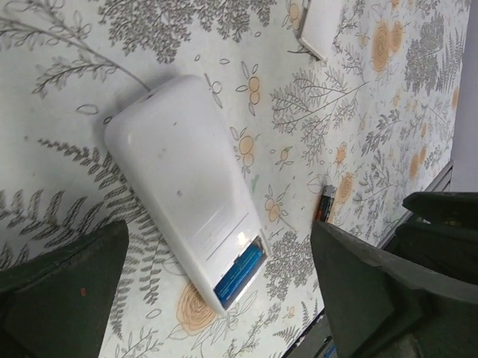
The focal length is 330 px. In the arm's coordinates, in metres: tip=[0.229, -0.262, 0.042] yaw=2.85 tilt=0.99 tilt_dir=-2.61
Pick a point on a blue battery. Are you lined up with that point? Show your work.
Blue battery: pixel (244, 265)
Going straight down, the gripper lands at: (193, 222)
Error right in the picture ≈ 0.048 m
Error up in the picture ≈ -0.040 m
Picture right, in the arm's axes = (cos(yaw), sin(yaw)) = (cos(2.85), sin(2.85)) = (-0.958, 0.287)
Picture up, in the arm's axes = (-sin(yaw), cos(yaw)) = (-0.287, -0.958)
Move = error right * picture right + error up * picture up = 0.048 * (-0.958, 0.287) + (-0.040) * (-0.287, -0.958) = (-0.035, 0.052) m
New position = tip + move = (0.229, -0.262) + (-0.035, 0.052) = (0.194, -0.210) m
Distance to move = sqrt((-0.035)^2 + 0.052^2) = 0.063 m
Lined up (within 0.02 m)? 0.063 >= 0.02, so no
